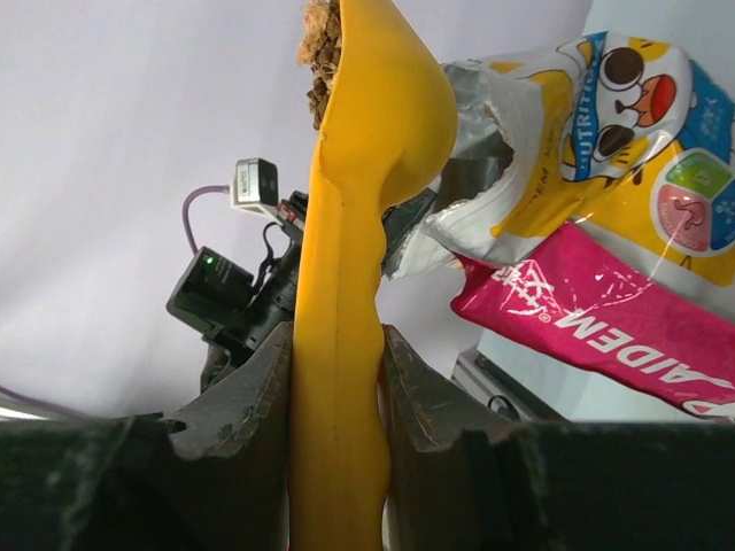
- How much farther than the spot at [652, 82] is the spot at [80, 263] from the camera, in metres? Leave out the unit.
= 0.469
- Which sits further from the lens, the spot at [247, 265] or the spot at [281, 480]?
= spot at [247, 265]
- Please compute the straight-line distance between the spot at [539, 429] and the spot at [652, 82]. (Unit: metres) Leave out the unit.
= 0.338
